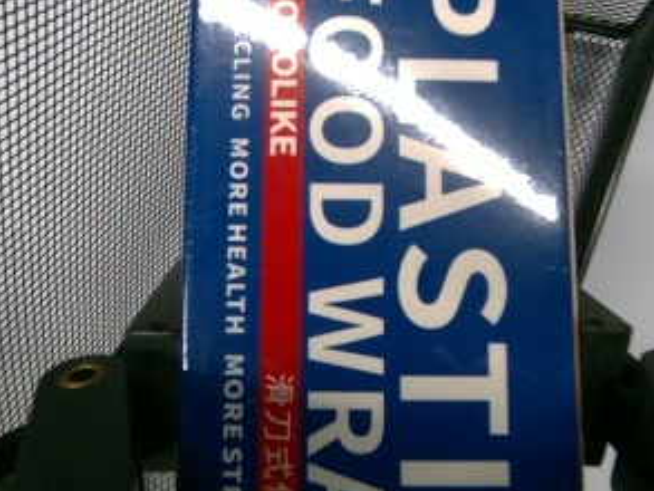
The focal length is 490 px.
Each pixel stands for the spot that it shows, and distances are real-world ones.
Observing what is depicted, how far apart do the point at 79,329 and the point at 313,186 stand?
24.8 cm

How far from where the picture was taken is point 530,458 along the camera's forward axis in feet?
0.22

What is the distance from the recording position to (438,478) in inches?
2.66

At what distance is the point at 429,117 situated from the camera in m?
0.07

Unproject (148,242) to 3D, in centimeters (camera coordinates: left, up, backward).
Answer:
(10.1, 0.2, -27.2)

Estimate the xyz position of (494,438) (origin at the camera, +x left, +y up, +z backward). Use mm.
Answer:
(-23, -27, -68)

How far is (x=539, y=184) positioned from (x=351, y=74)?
3.2cm

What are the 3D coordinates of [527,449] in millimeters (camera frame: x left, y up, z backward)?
(-28, -28, -67)

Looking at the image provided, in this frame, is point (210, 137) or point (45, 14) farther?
point (45, 14)

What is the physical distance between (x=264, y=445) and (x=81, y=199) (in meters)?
0.27

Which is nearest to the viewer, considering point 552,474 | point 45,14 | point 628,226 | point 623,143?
point 552,474

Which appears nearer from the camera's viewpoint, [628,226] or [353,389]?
[353,389]

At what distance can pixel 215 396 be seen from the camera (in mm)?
68

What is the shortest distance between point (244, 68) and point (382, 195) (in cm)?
2.8

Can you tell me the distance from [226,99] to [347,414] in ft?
0.16

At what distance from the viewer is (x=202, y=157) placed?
72 mm

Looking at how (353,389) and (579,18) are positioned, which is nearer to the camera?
(353,389)

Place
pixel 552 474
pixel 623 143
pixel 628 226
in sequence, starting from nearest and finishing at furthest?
pixel 552 474 → pixel 623 143 → pixel 628 226

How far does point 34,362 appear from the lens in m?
0.27

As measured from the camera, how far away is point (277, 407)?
2.70 inches

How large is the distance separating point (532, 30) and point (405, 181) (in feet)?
0.10

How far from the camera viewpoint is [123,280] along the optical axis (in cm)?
27.1

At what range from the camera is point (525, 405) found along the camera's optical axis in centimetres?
6.8
